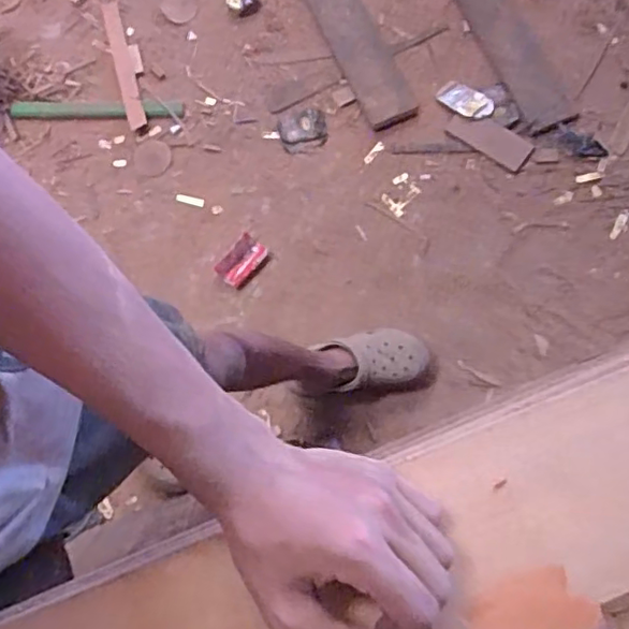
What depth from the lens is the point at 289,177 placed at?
1.428 metres

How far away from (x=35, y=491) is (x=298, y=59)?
1237mm

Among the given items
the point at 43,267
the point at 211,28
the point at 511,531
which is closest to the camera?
the point at 43,267

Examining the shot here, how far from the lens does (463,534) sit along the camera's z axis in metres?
0.353

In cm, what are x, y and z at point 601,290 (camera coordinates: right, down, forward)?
(58.1, -5.0, 131.9)

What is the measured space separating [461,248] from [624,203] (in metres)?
0.357

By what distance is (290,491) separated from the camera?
0.316m

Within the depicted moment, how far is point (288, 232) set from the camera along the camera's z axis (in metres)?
1.399

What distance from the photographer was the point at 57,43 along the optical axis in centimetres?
155.3

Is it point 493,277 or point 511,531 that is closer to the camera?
point 511,531

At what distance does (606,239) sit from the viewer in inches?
53.23

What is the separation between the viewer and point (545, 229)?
1.375m

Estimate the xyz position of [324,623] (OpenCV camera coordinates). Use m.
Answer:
(0.004, 0.138, 0.300)

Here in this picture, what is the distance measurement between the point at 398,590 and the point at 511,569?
92mm

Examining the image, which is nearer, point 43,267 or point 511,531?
point 43,267

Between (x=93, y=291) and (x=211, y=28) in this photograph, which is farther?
(x=211, y=28)

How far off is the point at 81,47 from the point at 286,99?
0.534 m

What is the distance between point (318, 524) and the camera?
300 mm

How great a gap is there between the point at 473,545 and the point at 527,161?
1.208m

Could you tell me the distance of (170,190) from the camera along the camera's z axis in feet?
4.743

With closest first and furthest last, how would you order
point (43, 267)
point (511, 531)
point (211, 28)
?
point (43, 267), point (511, 531), point (211, 28)

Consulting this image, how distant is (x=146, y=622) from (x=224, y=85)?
1.348 m

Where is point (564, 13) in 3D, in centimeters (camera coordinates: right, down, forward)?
(59.9, -72.2, 151.6)
